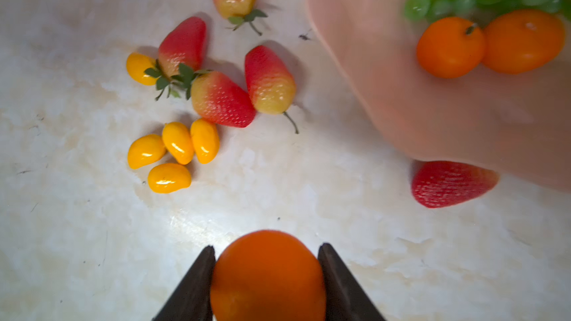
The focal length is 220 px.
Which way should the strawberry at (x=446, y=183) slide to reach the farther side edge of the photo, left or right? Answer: left
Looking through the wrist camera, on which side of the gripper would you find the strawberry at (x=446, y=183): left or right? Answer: right
